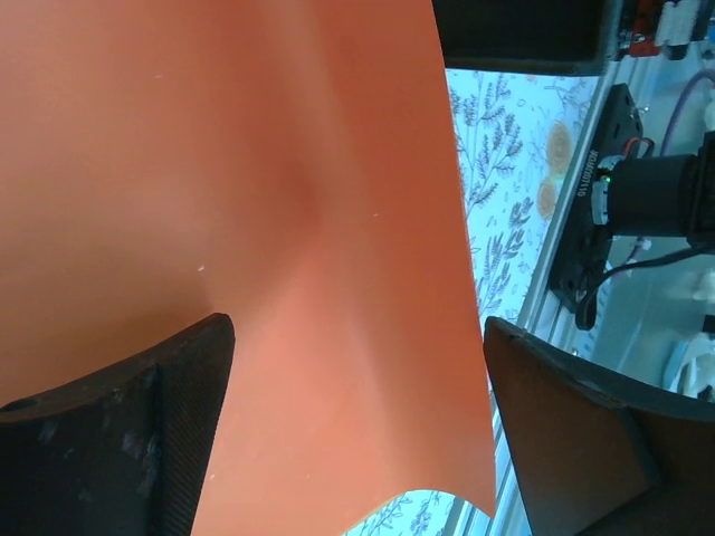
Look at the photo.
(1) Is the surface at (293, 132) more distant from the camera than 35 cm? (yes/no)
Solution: No
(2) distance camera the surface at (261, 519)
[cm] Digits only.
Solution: 18.1
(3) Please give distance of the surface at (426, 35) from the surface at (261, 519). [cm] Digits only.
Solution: 19.2
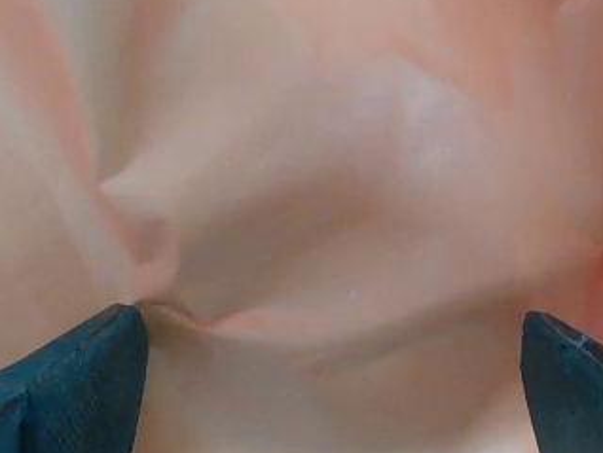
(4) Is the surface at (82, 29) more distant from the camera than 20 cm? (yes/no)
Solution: No
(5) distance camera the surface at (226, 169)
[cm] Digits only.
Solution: 14.2
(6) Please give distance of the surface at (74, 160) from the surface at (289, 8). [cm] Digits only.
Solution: 5.1
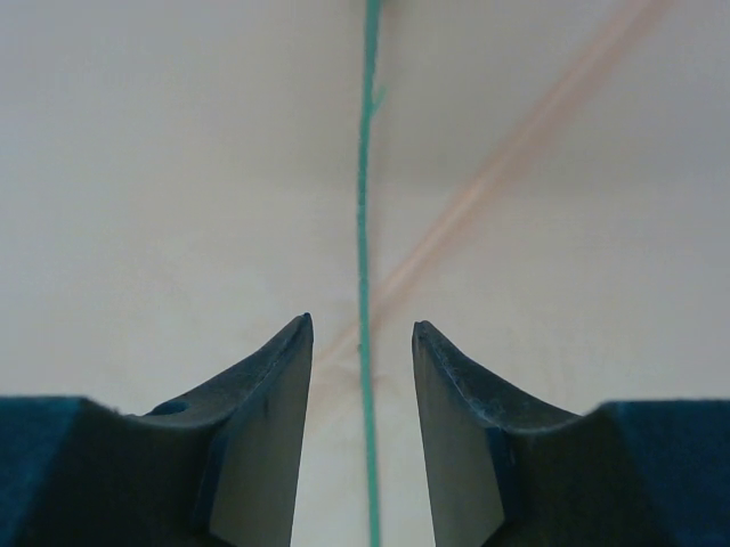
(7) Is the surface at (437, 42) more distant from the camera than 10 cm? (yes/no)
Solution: Yes
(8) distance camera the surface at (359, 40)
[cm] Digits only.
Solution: 22.3
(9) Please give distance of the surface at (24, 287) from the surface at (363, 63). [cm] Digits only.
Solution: 21.2
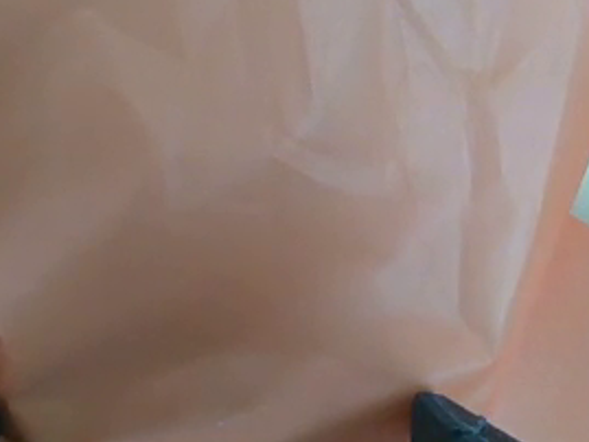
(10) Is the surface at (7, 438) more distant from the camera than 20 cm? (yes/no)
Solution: No
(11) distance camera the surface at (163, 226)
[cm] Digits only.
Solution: 13.9
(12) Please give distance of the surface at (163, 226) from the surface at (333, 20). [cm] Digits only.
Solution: 4.4
